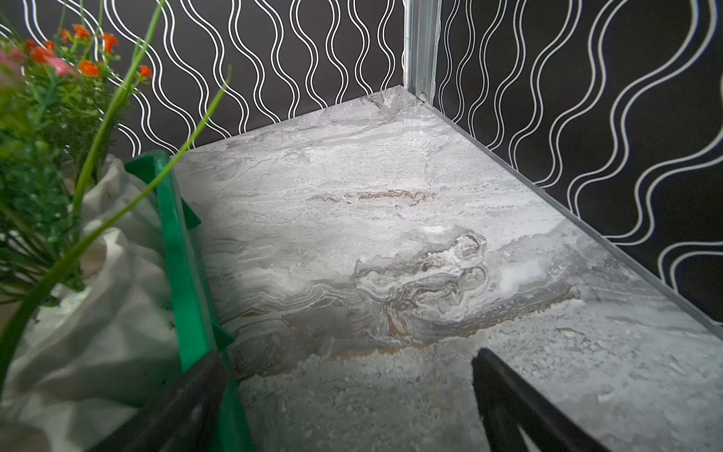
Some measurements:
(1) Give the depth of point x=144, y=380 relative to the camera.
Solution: About 4.8 inches.
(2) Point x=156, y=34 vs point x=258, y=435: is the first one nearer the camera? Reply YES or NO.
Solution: NO.
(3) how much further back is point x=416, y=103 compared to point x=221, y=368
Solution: About 10.1 inches.
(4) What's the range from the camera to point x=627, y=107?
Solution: About 7.3 inches.
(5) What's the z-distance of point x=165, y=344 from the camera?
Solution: About 5.1 inches.
